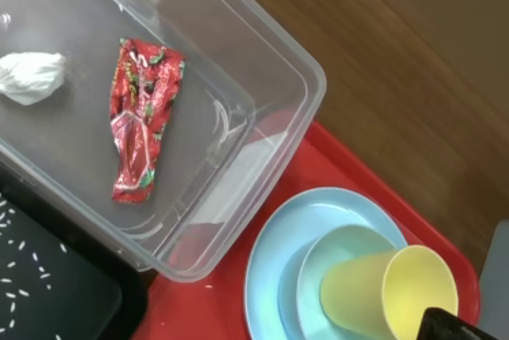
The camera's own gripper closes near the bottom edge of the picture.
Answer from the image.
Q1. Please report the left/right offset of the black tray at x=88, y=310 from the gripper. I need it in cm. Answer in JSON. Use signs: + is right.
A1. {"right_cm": -8.4}

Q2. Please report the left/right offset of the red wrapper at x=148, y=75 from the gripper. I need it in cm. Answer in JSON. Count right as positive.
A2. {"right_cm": -4.7}

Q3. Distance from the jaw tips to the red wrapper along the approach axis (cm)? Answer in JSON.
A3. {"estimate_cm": 28.9}

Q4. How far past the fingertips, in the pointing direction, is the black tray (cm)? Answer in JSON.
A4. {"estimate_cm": 17.1}

